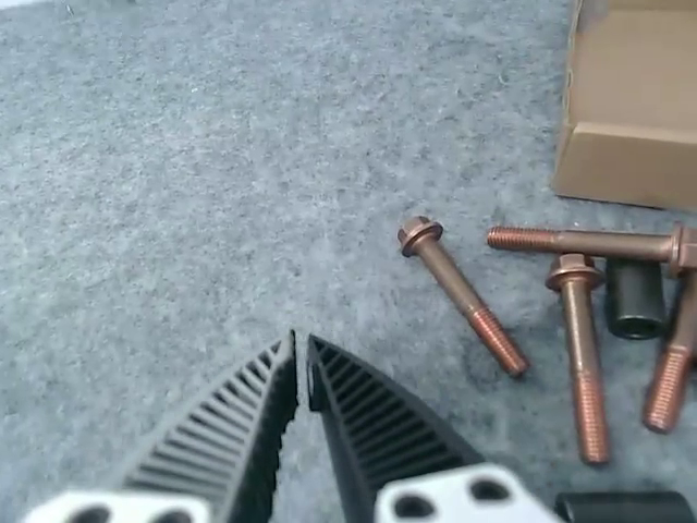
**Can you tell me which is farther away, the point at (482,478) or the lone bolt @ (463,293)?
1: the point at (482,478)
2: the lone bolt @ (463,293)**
2

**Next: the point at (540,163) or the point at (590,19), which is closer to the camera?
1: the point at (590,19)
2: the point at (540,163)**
2

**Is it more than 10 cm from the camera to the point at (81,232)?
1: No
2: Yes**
2

